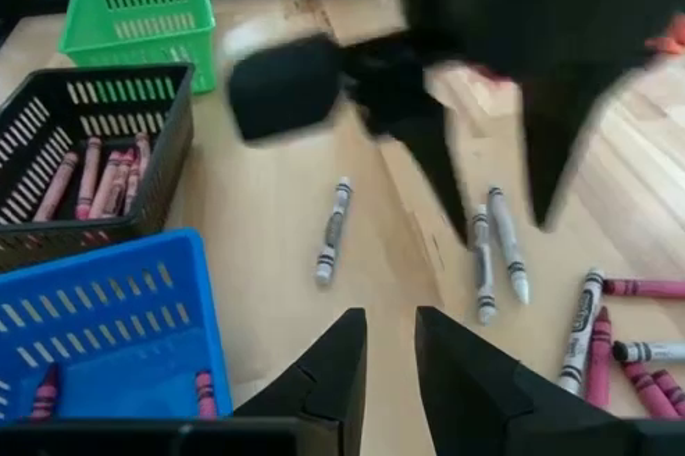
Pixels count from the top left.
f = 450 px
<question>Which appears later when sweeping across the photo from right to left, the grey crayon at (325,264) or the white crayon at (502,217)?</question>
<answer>the grey crayon</answer>
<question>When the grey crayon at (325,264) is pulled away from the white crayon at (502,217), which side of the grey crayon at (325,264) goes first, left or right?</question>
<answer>left</answer>
